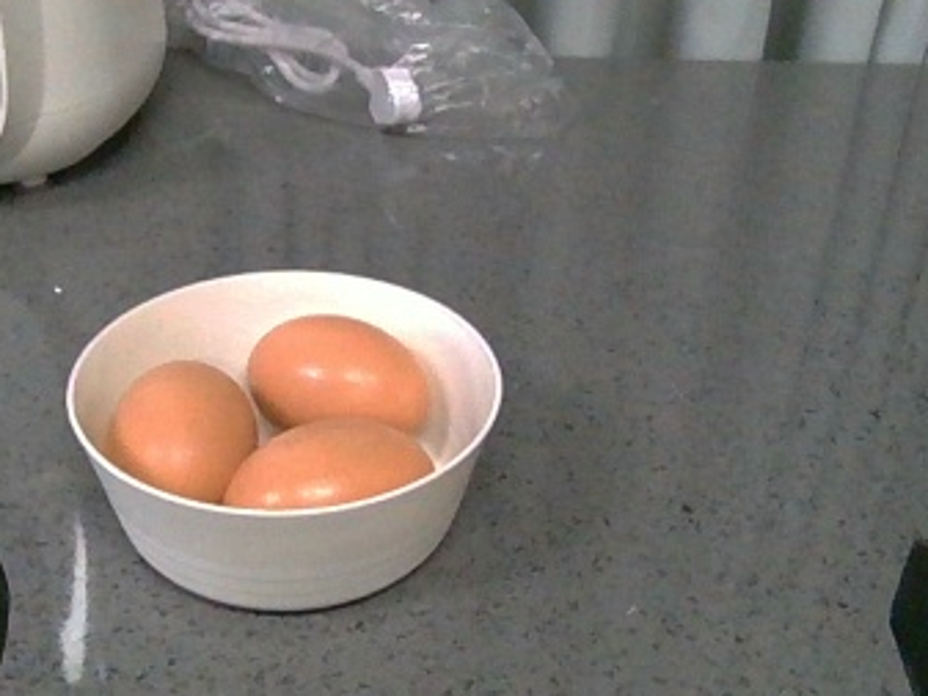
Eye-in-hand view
The camera sees the white bowl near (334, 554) at a depth of 27.0 cm.
Along where the gripper points, the separation between its tips and the egg near (183, 436) is 16.3 cm.
The lateral shift required before the jaws line up with the egg near (183, 436) is 5.1 cm to the left.
